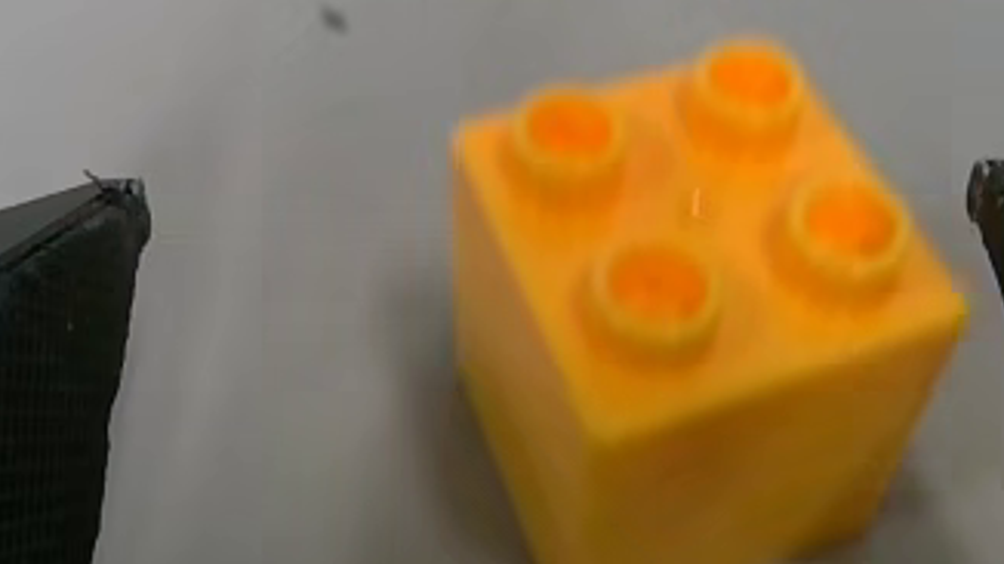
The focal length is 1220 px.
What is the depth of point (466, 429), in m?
0.12
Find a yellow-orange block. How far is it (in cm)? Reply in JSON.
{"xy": [709, 315], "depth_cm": 8.8}
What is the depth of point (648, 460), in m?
0.09
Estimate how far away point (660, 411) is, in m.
0.09
